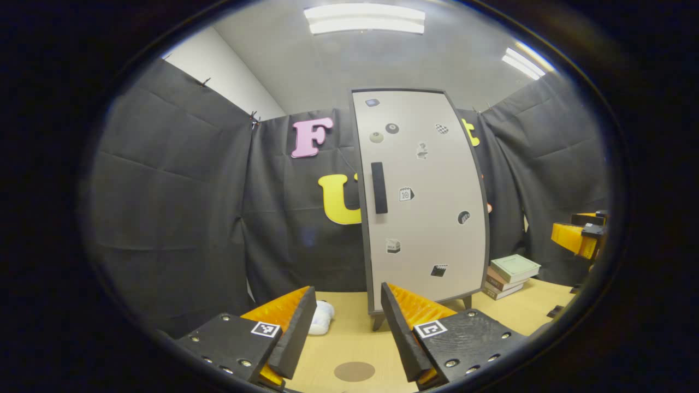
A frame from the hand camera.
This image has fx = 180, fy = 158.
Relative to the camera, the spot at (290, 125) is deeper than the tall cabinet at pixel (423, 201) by 29.3 inches.
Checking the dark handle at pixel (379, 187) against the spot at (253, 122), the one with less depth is the dark handle at pixel (379, 187).
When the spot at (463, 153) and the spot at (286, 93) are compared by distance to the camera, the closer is the spot at (463, 153).
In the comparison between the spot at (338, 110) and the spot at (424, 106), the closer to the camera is the spot at (424, 106).
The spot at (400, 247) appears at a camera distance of 17.8 inches.
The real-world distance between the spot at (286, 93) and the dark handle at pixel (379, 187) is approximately 117.4 inches.
